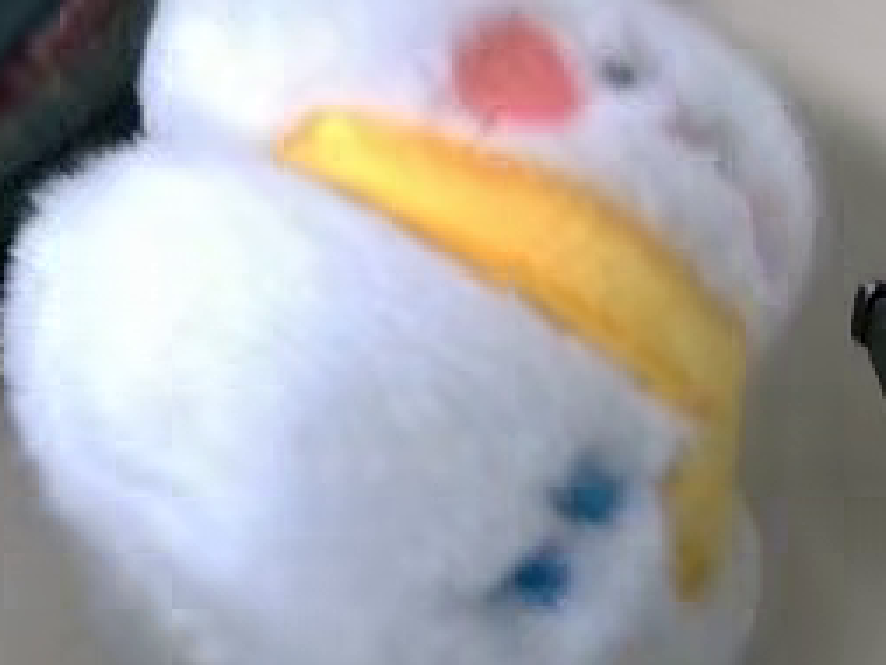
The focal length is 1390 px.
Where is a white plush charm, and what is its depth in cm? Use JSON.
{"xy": [390, 323], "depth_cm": 7.8}
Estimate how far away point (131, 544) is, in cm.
7.9
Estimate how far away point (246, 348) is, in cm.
7.7
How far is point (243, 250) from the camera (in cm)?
8.1
